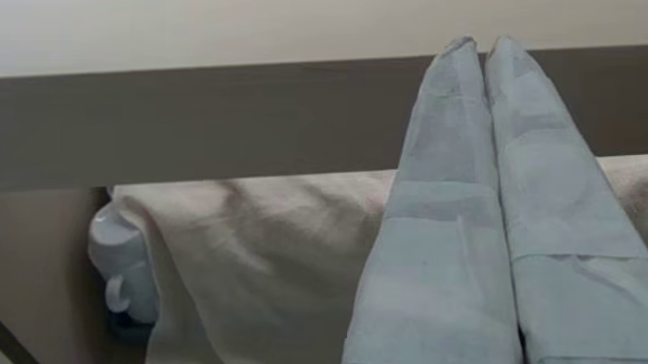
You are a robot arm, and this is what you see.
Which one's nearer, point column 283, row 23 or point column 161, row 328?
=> point column 283, row 23
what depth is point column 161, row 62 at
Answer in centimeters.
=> 38.6 centimetres
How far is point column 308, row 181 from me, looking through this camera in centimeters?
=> 71.9 centimetres
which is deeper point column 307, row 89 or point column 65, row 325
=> point column 65, row 325
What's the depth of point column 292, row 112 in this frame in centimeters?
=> 40.4 centimetres
